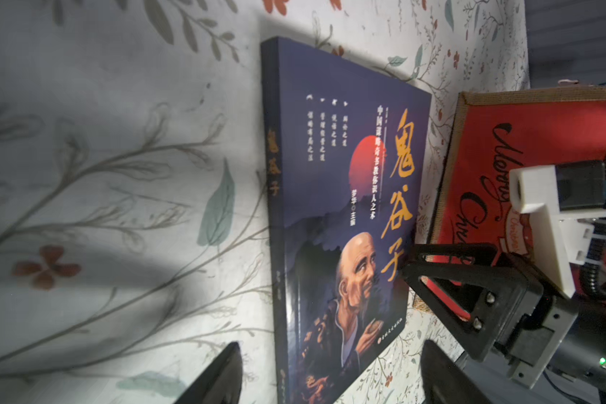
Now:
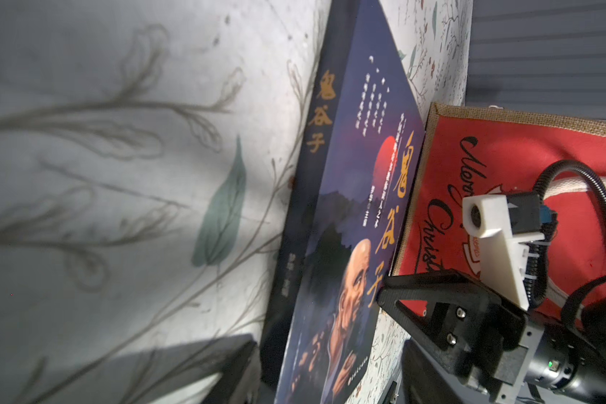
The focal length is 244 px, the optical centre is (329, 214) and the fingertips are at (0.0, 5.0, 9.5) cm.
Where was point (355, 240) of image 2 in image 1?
[343, 241]
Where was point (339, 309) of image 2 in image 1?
[341, 294]
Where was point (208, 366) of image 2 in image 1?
[216, 316]
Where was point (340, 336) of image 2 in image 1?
[351, 312]
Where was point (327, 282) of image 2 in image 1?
[316, 281]
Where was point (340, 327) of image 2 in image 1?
[349, 306]
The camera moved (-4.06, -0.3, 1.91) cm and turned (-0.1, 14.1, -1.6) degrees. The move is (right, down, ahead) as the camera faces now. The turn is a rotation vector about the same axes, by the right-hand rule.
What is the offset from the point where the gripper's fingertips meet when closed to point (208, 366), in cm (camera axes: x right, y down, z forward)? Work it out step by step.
In image 1: (216, 316)
Lens distortion: small
Corrected for the turn = (216, 316) rotated by (0.1, -14.1, 1.6) degrees = (128, 328)
Shift in x = 128 - 208 = -80 px
Pixels from centre = 128 - 329 = -201 px
Depth = (focal length × move right - pixels from centre × move ahead) / shift = (244 × (-4.06) - (-201) × 1.91) / (-80) = (-990.64 - (-383.91)) / (-80) = -606.73 / (-80) = 7.6 cm
Right of the camera ≈ -3.8 cm
Down from the camera ≈ 4.4 cm
From the fingertips = (right, down, depth) - fingertips = (-3.8, 4.4, 7.6) - (0.0, 5.0, 9.5) = (-3.8, -0.6, -1.9) cm
Between the fingers? maybe
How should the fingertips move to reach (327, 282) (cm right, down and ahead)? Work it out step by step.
In image 1: (316, 281)
Lens distortion: small
Corrected for the turn = (316, 281) rotated by (0.1, -14.1, 1.6) degrees = (252, 282)
Shift in x = 252 - 327 = -75 px
Pixels from centre = 252 - 329 = -77 px
Depth = (focal length × move right - pixels from centre × move ahead) / shift = (244 × (-4.06) - (-77) × 1.91) / (-75) = (-990.64 - (-147.07)) / (-75) = -843.57 / (-75) = 11.2 cm
Right of the camera = (x - centre x) × depth / focal length = (327 - 329) × 11.2 / 244 = -0.1 cm
Down from the camera = (y - centre y) × depth / focal length = (282 - 214) × 11.2 / 244 = 3.1 cm
From the fingertips = (right, down, depth) - fingertips = (-0.1, 3.1, 11.2) - (0.0, 5.0, 9.5) = (-0.1, -1.9, 1.7) cm
Between the fingers? no
